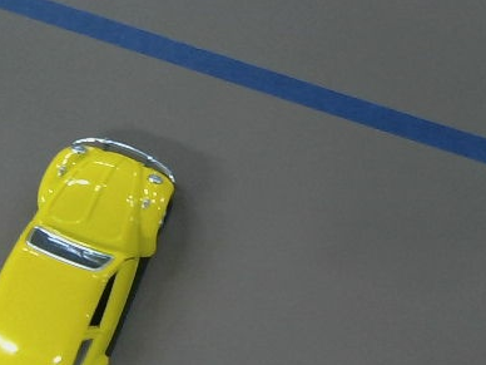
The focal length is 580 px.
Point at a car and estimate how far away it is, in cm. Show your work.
Pixel: (56, 304)
Endpoints: (4, 264), (124, 314)
Size in the image = sqrt((124 - 4)**2 + (314 - 264)**2) = 130 px
Actual size ~ 4.7 cm
Depth = focal length * actual size / size in the image = 580 * 4.7 / 130 = 21.0 cm
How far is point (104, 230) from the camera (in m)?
0.205
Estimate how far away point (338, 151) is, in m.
0.238
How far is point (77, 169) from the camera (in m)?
0.215
